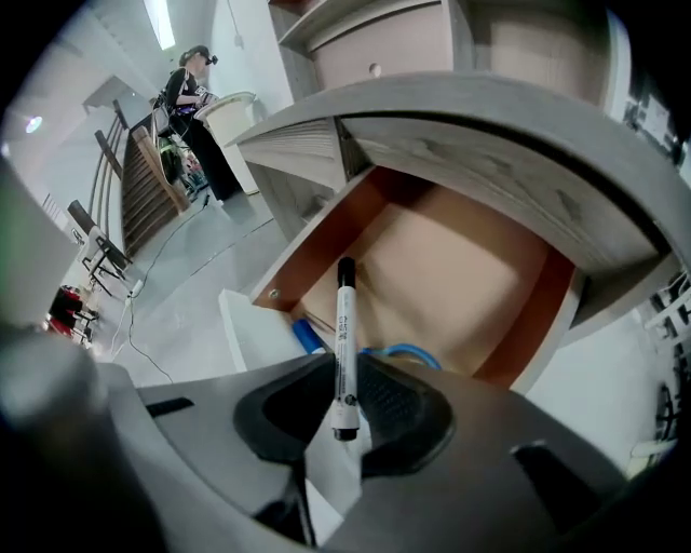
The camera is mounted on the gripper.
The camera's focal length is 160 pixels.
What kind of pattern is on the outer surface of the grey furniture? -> It has a streaky wood-grain pattern.
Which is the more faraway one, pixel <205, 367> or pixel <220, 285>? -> Pixel <220, 285>.
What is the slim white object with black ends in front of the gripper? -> It is a marker pen.
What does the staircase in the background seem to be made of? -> It seems to be made of wood.
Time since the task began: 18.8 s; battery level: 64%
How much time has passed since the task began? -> 18.8 s
